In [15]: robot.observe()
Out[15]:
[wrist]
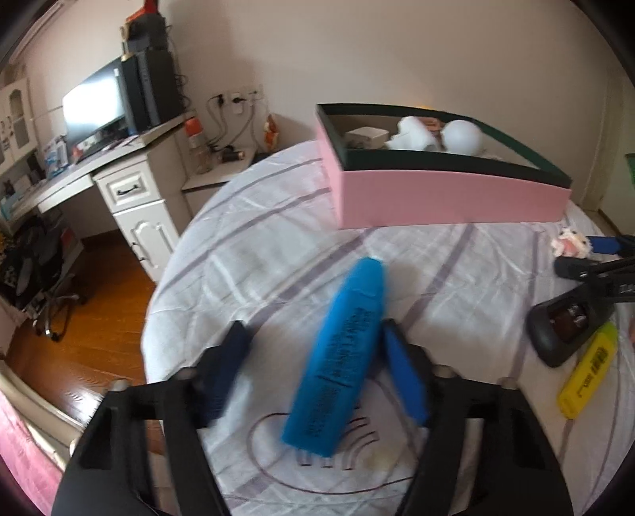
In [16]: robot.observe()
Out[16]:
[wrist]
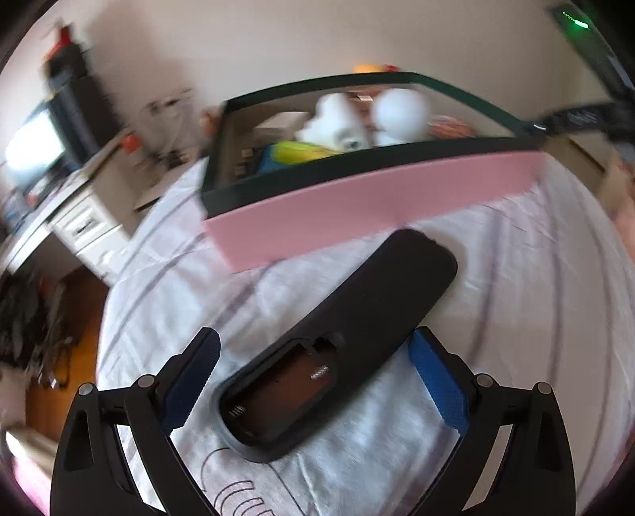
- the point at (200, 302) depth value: 13.5 cm
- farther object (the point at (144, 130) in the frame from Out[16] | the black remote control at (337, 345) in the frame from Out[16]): the point at (144, 130) in the frame from Out[16]
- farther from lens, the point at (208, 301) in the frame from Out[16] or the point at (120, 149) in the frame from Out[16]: the point at (120, 149) in the frame from Out[16]
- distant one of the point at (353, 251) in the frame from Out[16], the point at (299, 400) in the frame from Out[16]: the point at (353, 251) in the frame from Out[16]
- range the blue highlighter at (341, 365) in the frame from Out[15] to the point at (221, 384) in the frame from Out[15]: 4.8 cm
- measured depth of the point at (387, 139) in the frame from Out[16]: 16.5 cm
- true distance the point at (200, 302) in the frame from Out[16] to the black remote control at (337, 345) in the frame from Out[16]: 8.7 cm
